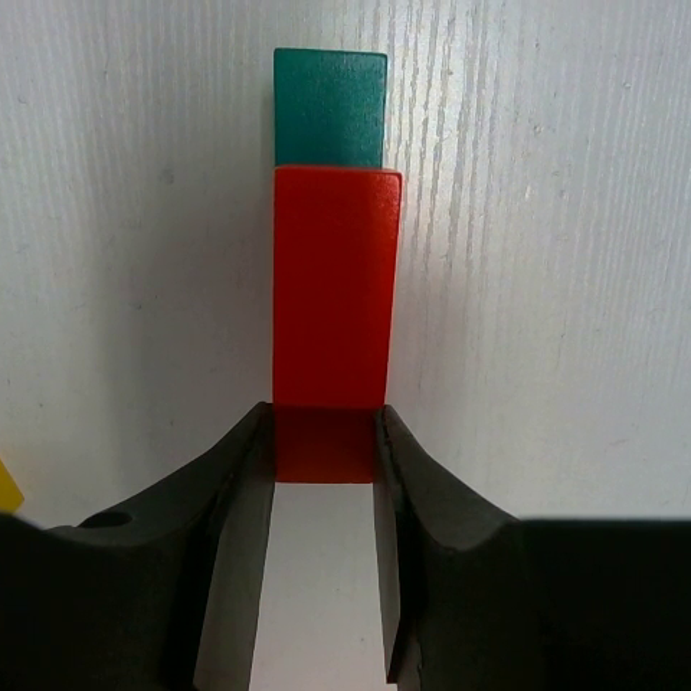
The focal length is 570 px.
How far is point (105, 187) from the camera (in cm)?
16.4
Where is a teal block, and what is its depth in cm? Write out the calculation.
Pixel: (330, 108)
Edge pixels: (274, 107), (385, 109)
Size in the image = √((385 - 274)² + (109 - 107)²) = 111 px
True size ≈ 2.4 cm
Depth = focal length · true size / size in the image = 570 · 2.4 / 111 = 12.3 cm
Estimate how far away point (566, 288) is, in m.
0.180
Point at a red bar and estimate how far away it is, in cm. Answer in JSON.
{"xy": [336, 304], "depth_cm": 12.3}
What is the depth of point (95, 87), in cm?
15.5
